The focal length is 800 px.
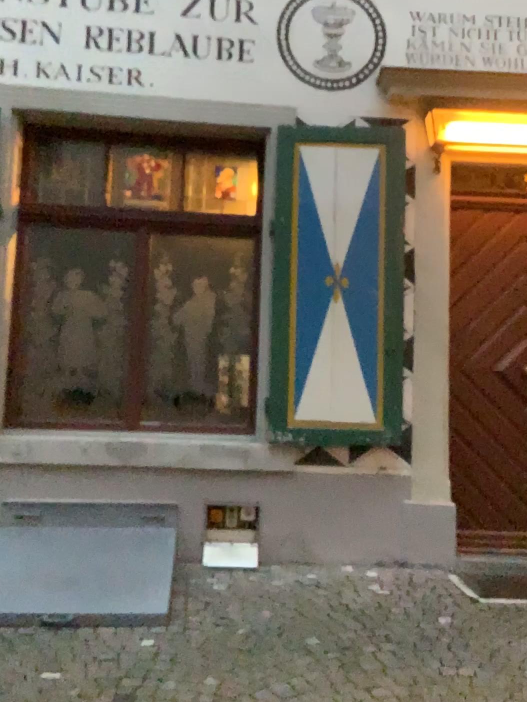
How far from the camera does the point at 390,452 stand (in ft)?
15.6

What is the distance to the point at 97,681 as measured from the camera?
10.4ft

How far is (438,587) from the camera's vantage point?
13.6ft

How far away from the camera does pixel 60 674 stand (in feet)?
10.6

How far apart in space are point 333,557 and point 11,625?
1805 millimetres

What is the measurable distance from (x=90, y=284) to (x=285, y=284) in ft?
4.01

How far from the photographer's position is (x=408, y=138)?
4.83 meters

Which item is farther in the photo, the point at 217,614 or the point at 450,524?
the point at 450,524

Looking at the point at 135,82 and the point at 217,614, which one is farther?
the point at 135,82

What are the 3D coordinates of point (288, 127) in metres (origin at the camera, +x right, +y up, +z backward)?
(0.15, 1.37, -4.82)

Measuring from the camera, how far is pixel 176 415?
4945 mm

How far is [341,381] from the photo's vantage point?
470 centimetres

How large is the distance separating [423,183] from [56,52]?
240cm

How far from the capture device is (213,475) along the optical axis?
4755 mm

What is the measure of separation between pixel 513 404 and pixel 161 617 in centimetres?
248

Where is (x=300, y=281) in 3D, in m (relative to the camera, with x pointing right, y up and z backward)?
(0.22, 0.41, -4.70)

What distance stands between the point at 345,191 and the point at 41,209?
187 centimetres

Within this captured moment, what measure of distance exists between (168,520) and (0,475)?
982mm

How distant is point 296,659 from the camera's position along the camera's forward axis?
3.34 m

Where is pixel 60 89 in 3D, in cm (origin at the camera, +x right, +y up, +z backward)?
(-122, 156, -476)
